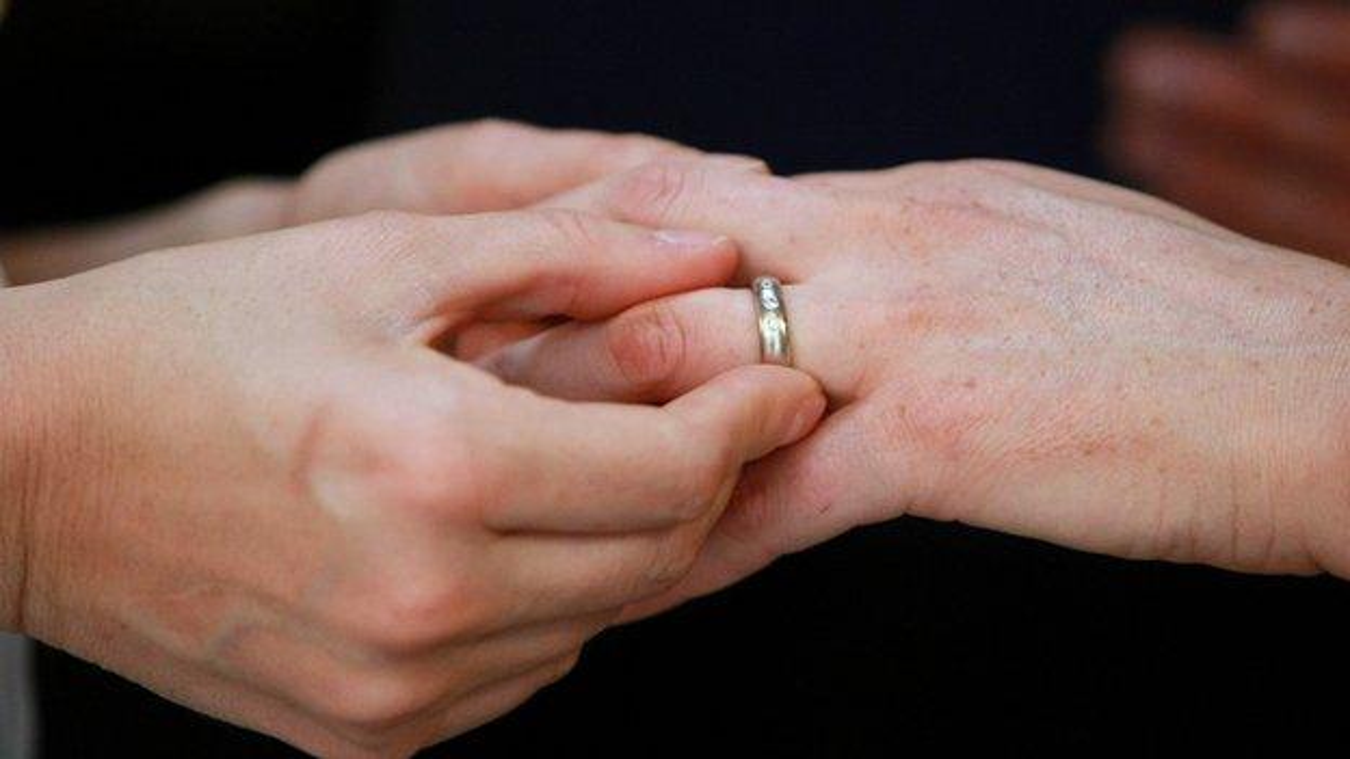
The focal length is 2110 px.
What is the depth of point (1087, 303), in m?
0.458
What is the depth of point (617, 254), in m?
0.450
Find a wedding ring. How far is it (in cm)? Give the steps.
Position in the image: (771, 321)
Edge pixels: (764, 277), (777, 364)
Size in the image = sqrt((777 - 764)^2 + (364 - 277)^2) = 88 px
Physical size: about 1.9 cm
Depth = focal length * physical size / size in the image = 2110 * 1.9 / 88 = 45.6 cm
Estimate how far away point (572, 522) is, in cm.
40.1
